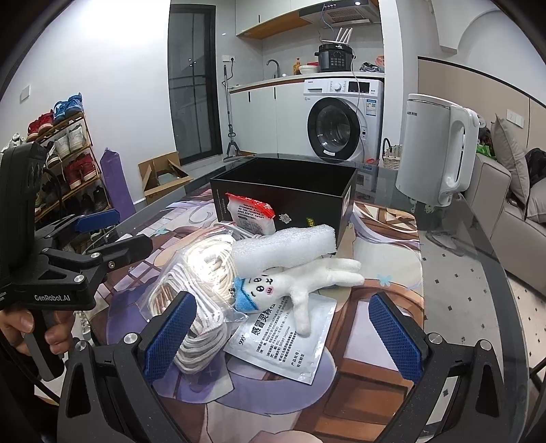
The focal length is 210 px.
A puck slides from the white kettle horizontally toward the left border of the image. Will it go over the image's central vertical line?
Yes
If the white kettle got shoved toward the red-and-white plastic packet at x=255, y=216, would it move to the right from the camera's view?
No
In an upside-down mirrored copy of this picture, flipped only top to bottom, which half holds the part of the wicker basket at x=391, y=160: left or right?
Right
